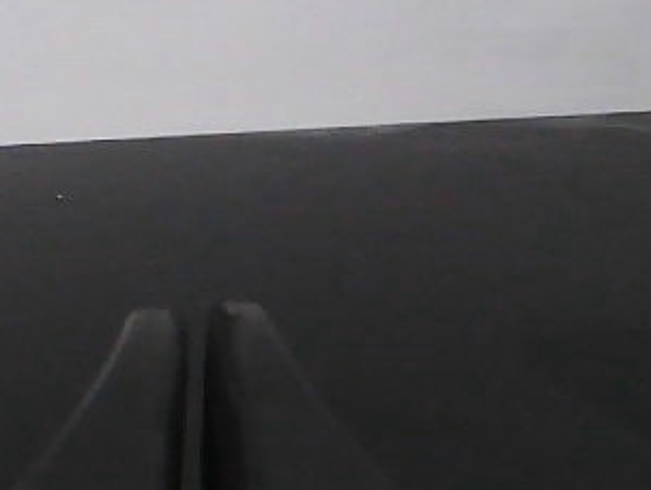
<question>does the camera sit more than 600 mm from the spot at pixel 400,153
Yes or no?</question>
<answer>Yes</answer>
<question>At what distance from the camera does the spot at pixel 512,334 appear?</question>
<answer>567 mm</answer>
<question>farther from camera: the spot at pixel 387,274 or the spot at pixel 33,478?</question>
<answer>The spot at pixel 387,274</answer>
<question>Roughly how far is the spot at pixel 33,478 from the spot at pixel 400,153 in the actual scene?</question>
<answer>749 mm</answer>
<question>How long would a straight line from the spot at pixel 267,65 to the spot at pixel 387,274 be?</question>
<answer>295 mm</answer>
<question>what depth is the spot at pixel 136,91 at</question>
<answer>855 mm</answer>
